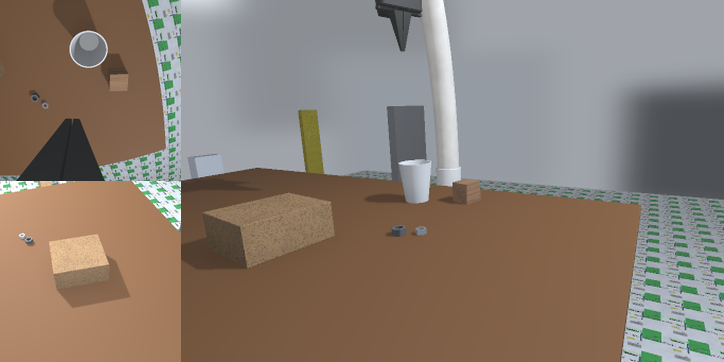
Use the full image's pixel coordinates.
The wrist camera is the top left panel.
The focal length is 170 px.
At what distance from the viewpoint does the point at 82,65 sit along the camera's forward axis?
380 mm

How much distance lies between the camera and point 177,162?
2.124m

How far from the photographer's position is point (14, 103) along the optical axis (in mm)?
545

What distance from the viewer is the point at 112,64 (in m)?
0.481

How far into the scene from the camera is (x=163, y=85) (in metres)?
1.556

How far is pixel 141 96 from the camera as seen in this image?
1.738ft

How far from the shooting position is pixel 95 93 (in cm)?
52.4
